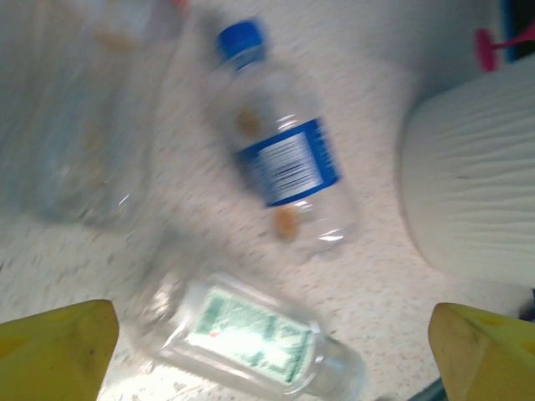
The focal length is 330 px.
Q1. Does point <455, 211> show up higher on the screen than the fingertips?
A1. Yes.

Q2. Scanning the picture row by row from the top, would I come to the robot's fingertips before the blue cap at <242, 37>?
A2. No.

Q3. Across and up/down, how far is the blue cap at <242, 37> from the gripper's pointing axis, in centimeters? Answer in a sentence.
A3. The in-plane displacement from the gripper axis to the blue cap at <242, 37> amounts to 1.9 cm to the left and 7.2 cm up.

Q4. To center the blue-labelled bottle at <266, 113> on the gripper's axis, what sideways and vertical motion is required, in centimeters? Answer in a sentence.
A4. The in-plane displacement from the gripper axis to the blue-labelled bottle at <266, 113> amounts to 0.4 cm to the left and 3.1 cm up.

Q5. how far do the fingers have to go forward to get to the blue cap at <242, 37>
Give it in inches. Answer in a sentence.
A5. For the fingertips to be even with the blue cap at <242, 37>, the arm must advance 6.0 in.

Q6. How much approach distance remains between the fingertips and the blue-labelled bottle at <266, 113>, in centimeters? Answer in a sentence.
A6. Moving straight along its axis, the tool tip reaches the level of the blue-labelled bottle at <266, 113> after 13.0 cm.

